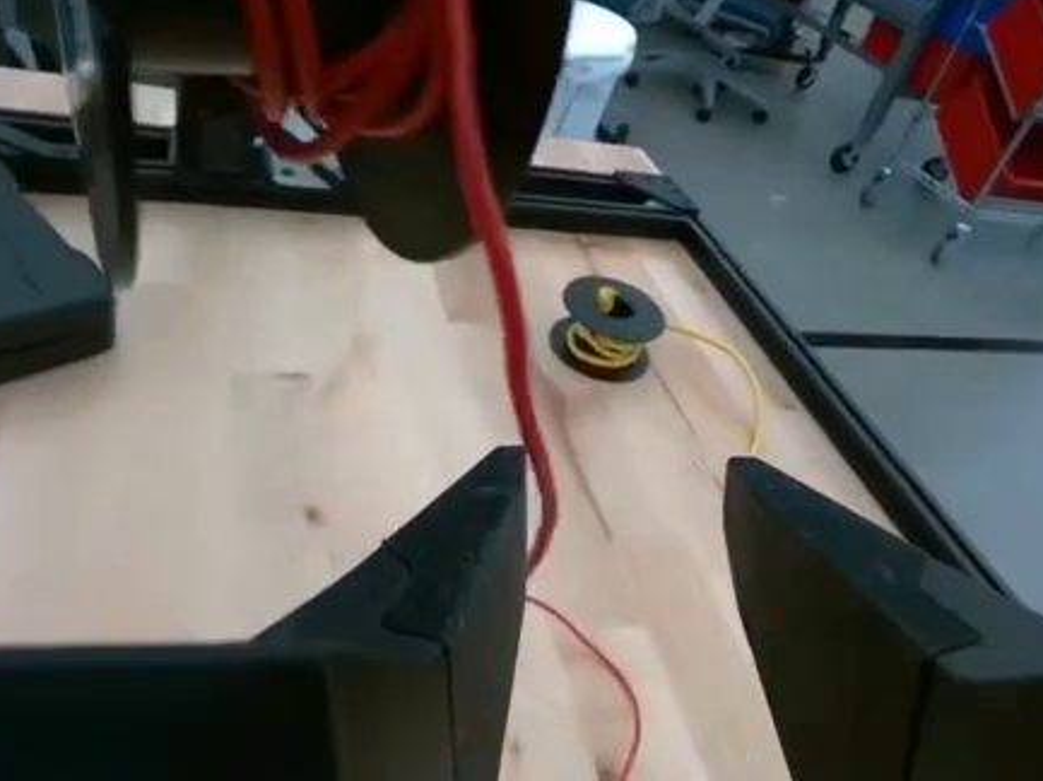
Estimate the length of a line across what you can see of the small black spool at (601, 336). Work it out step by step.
Real size ≈ 6.5 cm
Edges: (584, 374), (626, 285)
Size in pixels = sqrt((626 - 584)^2 + (374 - 285)^2) = 98 px
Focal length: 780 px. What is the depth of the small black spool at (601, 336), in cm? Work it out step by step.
Depth = focal length * real size / size in pixels = 780 * 6.5 / 98 = 51.7 cm
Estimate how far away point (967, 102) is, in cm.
283.3
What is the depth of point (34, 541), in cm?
30.6
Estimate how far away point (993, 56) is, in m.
2.71
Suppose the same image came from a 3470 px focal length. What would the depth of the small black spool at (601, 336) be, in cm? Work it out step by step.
Depth = focal length * real size / size in pixels = 3470 * 6.5 / 98 = 230.2 cm
